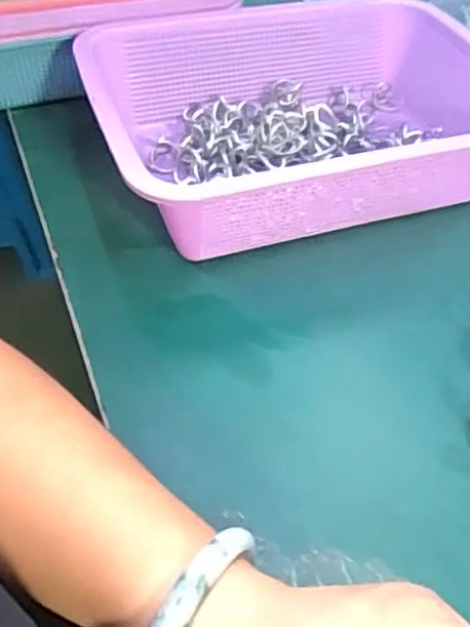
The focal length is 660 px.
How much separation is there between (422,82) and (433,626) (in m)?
0.474

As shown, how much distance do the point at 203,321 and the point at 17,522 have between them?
0.184 metres

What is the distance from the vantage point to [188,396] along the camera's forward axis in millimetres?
374

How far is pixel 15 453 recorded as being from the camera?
0.854 feet

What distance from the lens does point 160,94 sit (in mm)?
526

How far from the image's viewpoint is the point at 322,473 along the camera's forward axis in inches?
13.24

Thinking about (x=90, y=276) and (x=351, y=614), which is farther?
(x=90, y=276)

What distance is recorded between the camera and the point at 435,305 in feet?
1.363

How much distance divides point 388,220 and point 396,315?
0.094 meters

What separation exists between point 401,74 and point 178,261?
27.6cm

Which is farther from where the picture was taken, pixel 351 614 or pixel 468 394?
pixel 468 394

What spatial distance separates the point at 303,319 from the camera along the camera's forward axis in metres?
0.404

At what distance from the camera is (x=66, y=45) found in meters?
0.505

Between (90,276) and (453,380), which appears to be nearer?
(453,380)

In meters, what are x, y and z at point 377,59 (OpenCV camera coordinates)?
(0.121, -0.217, 0.548)

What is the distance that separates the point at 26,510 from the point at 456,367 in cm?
24.9

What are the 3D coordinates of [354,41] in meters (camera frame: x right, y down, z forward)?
(0.101, -0.229, 0.542)

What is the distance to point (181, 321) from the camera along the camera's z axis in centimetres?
40.9

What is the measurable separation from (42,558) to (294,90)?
0.425 metres

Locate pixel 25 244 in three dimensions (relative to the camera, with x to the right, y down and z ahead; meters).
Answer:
(-0.446, -0.147, 1.440)

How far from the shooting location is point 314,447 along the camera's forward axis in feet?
1.134

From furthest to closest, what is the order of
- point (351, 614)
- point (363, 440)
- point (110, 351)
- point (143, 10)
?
point (143, 10) → point (110, 351) → point (363, 440) → point (351, 614)

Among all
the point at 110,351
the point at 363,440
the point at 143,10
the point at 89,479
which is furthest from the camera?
the point at 143,10
